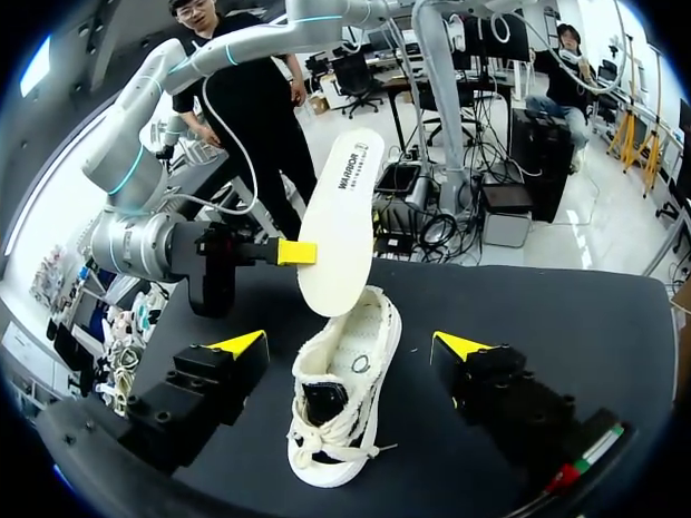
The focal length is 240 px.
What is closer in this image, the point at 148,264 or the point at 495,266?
the point at 148,264

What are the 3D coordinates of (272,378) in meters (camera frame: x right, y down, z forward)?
(-0.109, 0.178, 0.308)

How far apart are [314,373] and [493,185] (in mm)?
1110

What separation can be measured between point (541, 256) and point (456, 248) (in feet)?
1.623

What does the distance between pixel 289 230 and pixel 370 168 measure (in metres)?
1.237

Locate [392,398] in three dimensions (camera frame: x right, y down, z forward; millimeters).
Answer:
(56, 169, 245)

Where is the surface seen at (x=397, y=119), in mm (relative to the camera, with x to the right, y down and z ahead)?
(330, -898, 1303)

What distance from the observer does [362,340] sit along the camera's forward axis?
0.292 meters

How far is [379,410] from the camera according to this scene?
241 millimetres

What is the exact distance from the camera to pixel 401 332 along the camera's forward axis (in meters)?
0.293

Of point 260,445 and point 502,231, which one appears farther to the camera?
point 502,231

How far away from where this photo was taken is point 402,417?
0.742 ft

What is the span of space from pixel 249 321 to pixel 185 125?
1243 millimetres

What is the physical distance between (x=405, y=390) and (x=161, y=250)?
344 millimetres

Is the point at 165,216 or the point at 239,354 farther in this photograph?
the point at 165,216

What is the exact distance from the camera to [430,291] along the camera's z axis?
313mm

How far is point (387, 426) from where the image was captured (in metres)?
0.225

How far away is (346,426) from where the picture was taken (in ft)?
0.578

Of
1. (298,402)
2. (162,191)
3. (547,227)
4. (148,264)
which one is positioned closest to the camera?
(298,402)

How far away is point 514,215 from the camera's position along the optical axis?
2.718 ft

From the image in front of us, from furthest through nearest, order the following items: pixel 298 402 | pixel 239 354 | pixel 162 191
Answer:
pixel 162 191
pixel 298 402
pixel 239 354

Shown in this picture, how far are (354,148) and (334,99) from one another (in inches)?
157.38

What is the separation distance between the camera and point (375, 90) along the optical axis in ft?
9.834
